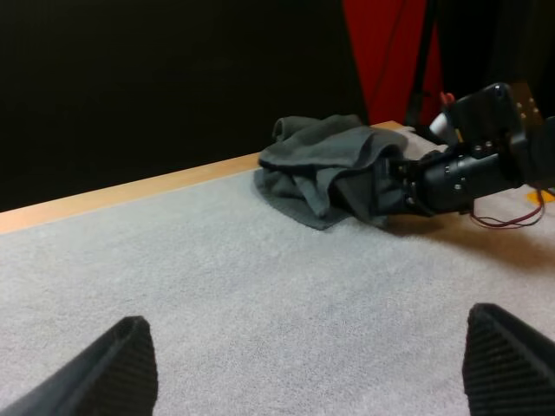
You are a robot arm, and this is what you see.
Prompt: What is the depth value of the towel?
Response: Approximately 688mm

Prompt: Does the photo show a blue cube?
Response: No

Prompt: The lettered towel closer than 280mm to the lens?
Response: I'd need a view that shows the lettered towel, and this one doesn't.

